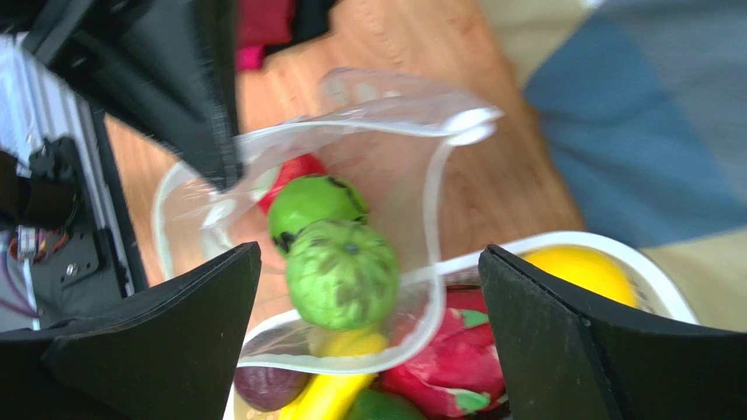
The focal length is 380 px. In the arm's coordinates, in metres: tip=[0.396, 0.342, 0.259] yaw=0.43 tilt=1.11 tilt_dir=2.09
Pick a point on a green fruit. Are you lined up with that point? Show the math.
Green fruit: at (341, 267)
Going straight down, the gripper lands at: (397, 268)
Error right in the image ≈ -0.032 m
Error up in the image ≈ -0.001 m
Image right, in the arm's axes = (cos(yaw), sin(yaw)) = (cos(0.43), sin(0.43)) = (0.909, 0.417)
Image up, in the arm's axes = (-sin(yaw), cos(yaw)) = (-0.417, 0.909)
Move = error right × image right + error up × image up = -0.032 × (0.909, 0.417) + (-0.001) × (-0.417, 0.909) = (-0.029, -0.014) m
New position = tip + move = (0.396, 0.342) + (-0.029, -0.014) = (0.367, 0.328) m
Distance to move = √((-0.029)² + (-0.014)²) = 0.032 m
Lined up (within 0.02 m)? 0.032 ≥ 0.02, so no
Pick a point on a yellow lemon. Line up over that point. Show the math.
Yellow lemon: at (576, 264)
Going straight down, the gripper lands at: (397, 268)
Error right in the image ≈ 0.112 m
Error up in the image ≈ 0.000 m
Image right, in the arm's axes = (cos(yaw), sin(yaw)) = (cos(0.43), sin(0.43)) = (0.909, 0.417)
Image up, in the arm's axes = (-sin(yaw), cos(yaw)) = (-0.417, 0.909)
Move = error right × image right + error up × image up = 0.112 × (0.909, 0.417) + 0.000 × (-0.417, 0.909) = (0.102, 0.047) m
New position = tip + move = (0.396, 0.342) + (0.102, 0.047) = (0.498, 0.389) m
Distance to move = √(0.102² + 0.047²) = 0.112 m
Lined up before the move (within 0.02 m)? 0.112 ≥ 0.02, so no
